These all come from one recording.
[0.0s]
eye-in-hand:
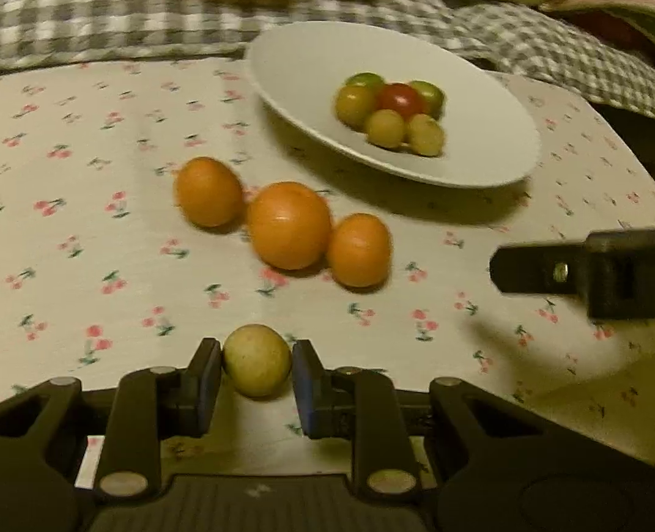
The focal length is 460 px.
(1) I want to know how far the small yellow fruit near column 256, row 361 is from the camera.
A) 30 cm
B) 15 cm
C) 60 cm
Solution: B
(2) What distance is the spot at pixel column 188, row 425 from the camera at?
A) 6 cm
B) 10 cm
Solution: B
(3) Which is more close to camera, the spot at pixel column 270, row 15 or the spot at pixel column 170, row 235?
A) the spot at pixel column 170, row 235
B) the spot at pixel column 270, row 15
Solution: A
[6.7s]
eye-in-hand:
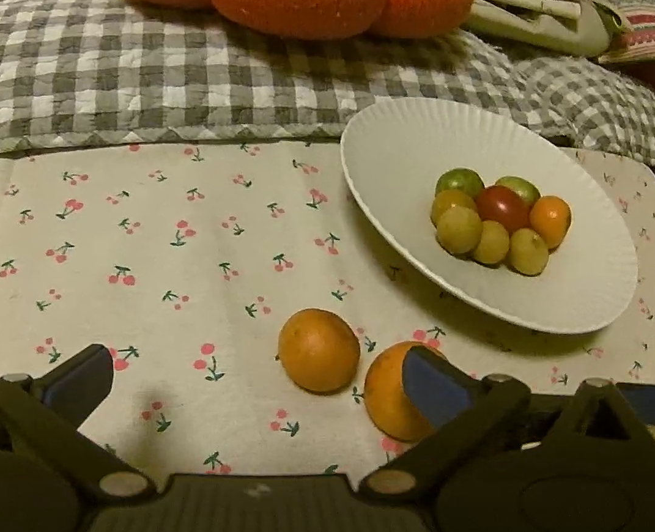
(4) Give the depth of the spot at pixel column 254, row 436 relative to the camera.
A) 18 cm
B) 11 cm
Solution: A
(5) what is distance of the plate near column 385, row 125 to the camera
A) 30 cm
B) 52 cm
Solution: A
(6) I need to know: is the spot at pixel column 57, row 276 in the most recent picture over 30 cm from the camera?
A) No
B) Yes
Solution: A
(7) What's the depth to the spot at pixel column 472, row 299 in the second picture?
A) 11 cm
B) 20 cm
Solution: B
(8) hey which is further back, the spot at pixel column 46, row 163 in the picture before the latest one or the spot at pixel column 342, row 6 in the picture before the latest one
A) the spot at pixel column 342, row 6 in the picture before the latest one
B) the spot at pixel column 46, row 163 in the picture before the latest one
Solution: A
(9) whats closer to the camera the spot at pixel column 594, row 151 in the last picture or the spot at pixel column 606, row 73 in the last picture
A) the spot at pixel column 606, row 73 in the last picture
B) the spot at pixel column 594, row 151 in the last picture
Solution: B
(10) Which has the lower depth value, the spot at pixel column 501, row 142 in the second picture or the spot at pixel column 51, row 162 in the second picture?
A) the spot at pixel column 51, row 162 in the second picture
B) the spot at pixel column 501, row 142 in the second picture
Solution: A
